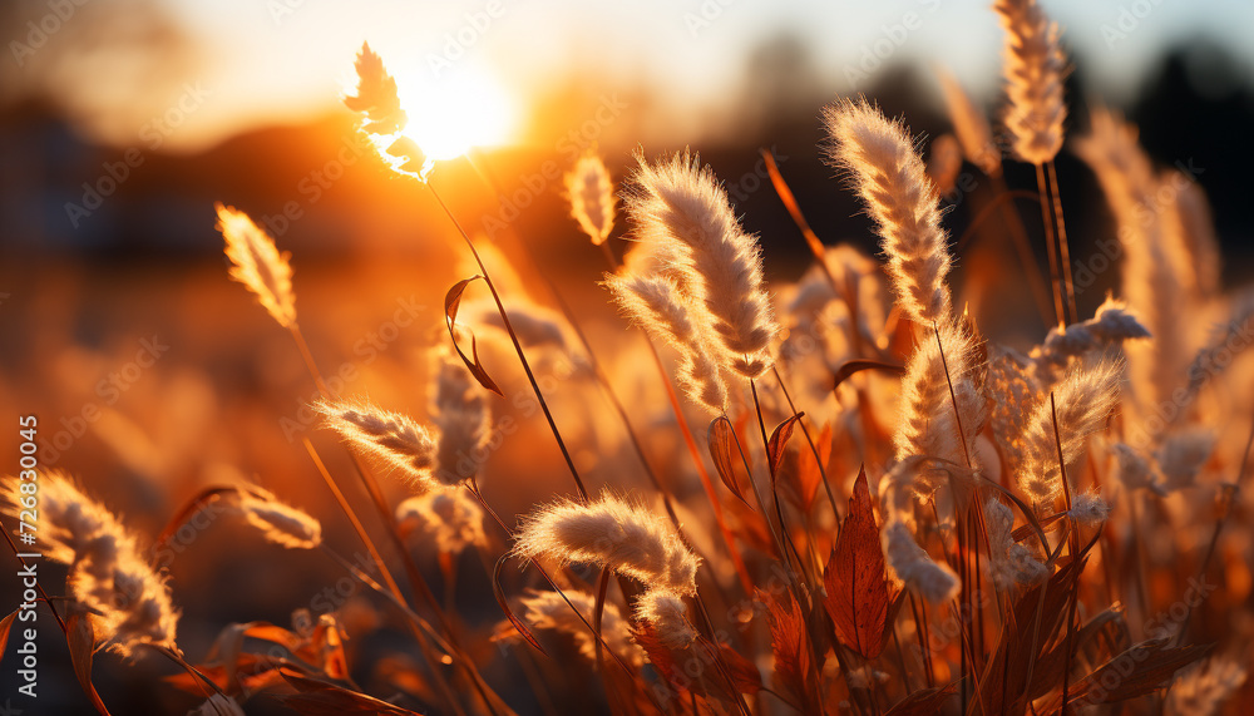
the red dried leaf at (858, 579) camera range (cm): 21.2
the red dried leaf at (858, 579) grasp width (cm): 1.5
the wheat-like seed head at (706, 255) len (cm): 5.9
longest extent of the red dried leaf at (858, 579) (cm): 4.4
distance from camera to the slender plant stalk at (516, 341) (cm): 22.6
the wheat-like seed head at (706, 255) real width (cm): 1.9
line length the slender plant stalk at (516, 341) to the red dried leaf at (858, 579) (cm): 10.2
